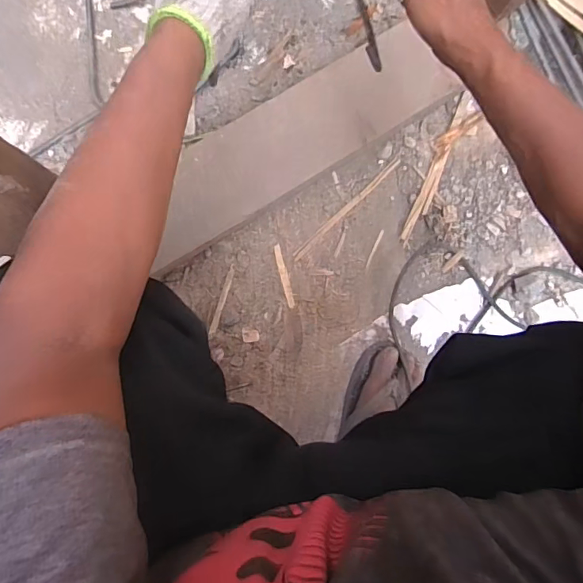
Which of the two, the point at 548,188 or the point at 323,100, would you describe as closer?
the point at 548,188

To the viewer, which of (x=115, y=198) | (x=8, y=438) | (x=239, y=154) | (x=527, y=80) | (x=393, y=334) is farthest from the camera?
(x=393, y=334)

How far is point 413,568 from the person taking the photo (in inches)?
9.88

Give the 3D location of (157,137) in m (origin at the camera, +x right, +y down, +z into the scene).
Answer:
(-0.087, -0.100, 0.296)

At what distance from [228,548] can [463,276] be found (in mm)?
535

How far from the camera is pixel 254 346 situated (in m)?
0.67

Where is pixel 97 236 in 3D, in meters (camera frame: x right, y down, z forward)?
(-0.113, -0.032, 0.268)

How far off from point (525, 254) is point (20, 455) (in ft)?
2.31

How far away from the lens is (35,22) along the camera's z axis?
2.030 feet

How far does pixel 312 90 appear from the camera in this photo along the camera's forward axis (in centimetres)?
60.7

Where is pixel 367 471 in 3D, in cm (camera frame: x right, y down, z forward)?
(6.4, 15.3, 40.2)

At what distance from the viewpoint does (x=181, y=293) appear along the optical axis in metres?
0.66

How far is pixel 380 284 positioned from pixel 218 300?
239 millimetres

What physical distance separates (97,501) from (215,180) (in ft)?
1.49

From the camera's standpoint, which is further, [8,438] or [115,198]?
[115,198]

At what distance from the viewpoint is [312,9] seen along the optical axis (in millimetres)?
663

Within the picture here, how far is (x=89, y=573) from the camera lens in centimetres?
19.0

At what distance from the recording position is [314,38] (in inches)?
26.02

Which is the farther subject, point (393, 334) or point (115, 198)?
point (393, 334)

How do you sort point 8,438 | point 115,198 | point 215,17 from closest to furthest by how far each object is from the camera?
point 8,438, point 115,198, point 215,17

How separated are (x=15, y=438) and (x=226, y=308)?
454mm

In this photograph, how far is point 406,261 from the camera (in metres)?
0.69

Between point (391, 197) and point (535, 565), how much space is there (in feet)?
1.77
